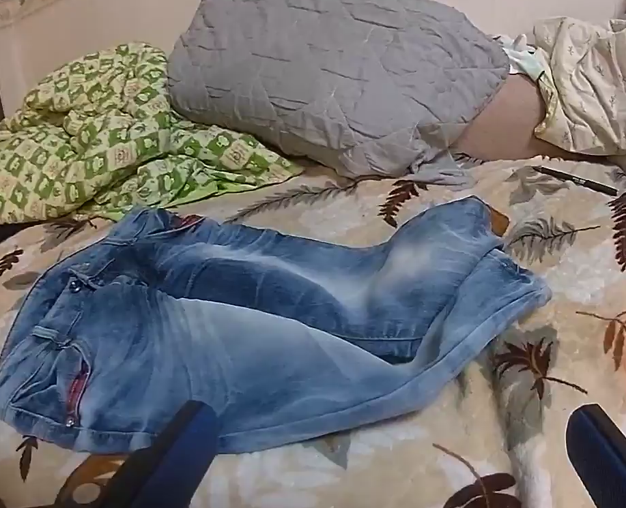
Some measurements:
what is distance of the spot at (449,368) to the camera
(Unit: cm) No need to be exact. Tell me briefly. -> Relative to the camera, the spot at (449,368) sits at a depth of 26 cm.
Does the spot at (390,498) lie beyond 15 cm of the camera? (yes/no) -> yes
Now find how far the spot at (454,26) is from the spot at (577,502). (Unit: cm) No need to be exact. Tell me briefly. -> The distance from the spot at (577,502) to the spot at (454,26) is 71 cm.
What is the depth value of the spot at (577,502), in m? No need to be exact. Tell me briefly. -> The z-distance from the camera to the spot at (577,502) is 0.20 m.
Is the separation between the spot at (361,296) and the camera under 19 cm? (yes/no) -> no
